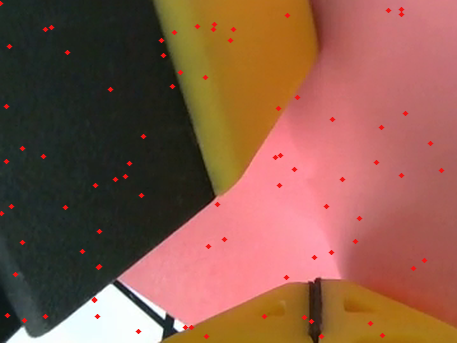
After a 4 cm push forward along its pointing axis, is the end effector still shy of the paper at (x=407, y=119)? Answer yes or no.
No
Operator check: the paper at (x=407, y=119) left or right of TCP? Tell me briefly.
Hmm, right.
